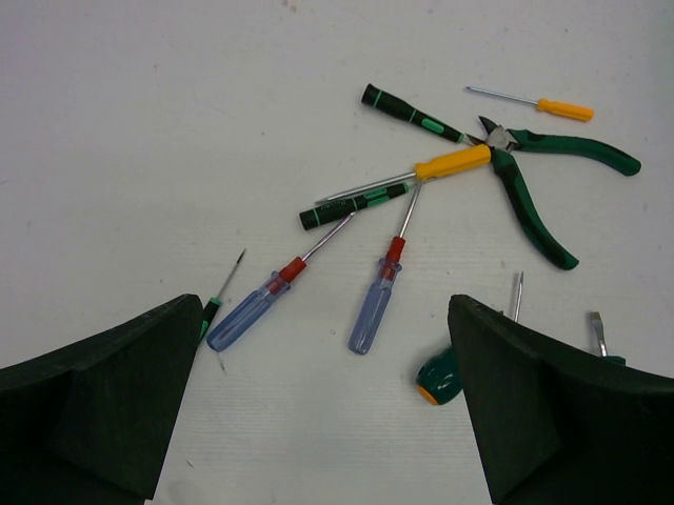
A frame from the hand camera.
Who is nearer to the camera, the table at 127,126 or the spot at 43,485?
The spot at 43,485.
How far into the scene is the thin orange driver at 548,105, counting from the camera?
Around 37.3 cm.
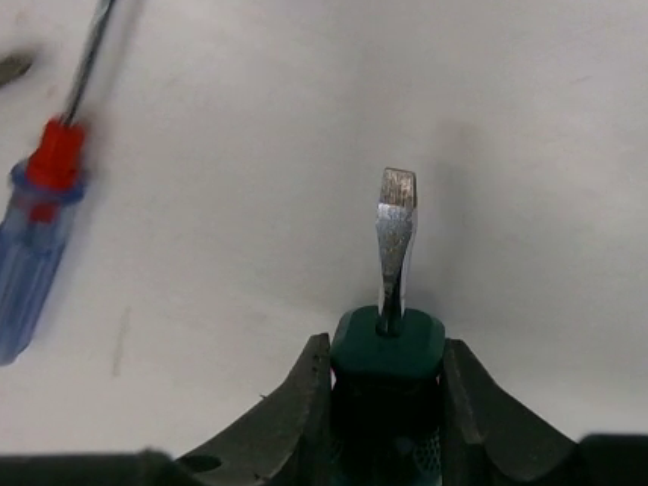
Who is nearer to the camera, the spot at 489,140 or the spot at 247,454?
The spot at 247,454.
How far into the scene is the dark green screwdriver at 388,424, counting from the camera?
Around 12.4 cm.
